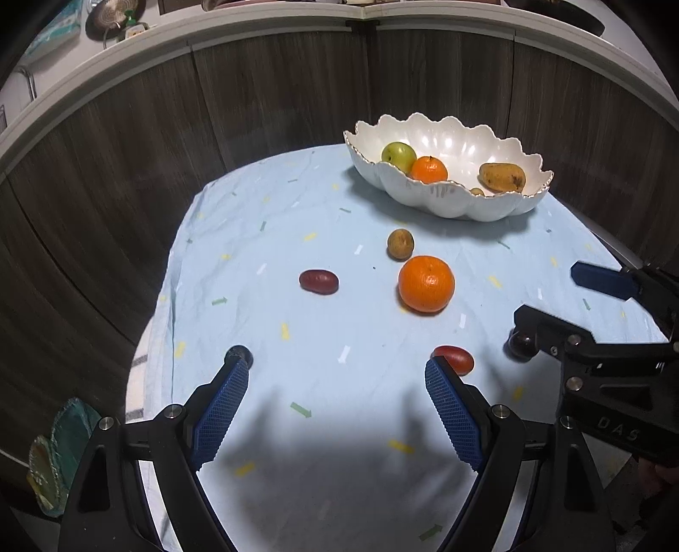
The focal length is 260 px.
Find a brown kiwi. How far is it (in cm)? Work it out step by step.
Position in the image: (400, 244)
Edges: (399, 261), (401, 228)
Size in the image = √((401 - 399)² + (261 - 228)²) = 33 px
Physical size ≈ 3.0 cm
Depth = focal length × physical size / size in the image = 260 × 3.0 / 33 = 23.6 cm
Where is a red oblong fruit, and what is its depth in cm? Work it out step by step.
Position in the image: (318, 281)
Edges: (298, 280), (339, 283)
Size in the image = √((339 - 298)² + (283 - 280)²) = 41 px
Physical size ≈ 3.5 cm
Depth = focal length × physical size / size in the image = 260 × 3.5 / 41 = 22.2 cm
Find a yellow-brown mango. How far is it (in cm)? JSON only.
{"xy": [502, 176], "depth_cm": 26.9}
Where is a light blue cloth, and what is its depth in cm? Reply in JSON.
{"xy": [297, 212], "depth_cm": 30.4}
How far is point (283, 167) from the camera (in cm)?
40.0
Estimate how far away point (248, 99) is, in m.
0.39
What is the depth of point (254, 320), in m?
0.21
